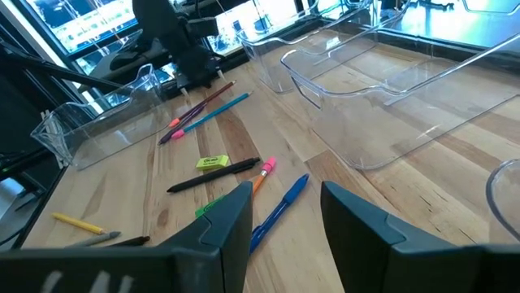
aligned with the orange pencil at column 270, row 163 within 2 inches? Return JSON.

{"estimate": false}

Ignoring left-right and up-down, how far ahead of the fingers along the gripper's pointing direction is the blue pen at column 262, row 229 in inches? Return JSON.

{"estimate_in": 5.1}

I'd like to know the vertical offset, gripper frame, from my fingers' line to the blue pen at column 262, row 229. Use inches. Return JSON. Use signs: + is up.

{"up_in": -4.7}

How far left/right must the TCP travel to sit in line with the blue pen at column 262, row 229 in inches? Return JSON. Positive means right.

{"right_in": -0.5}

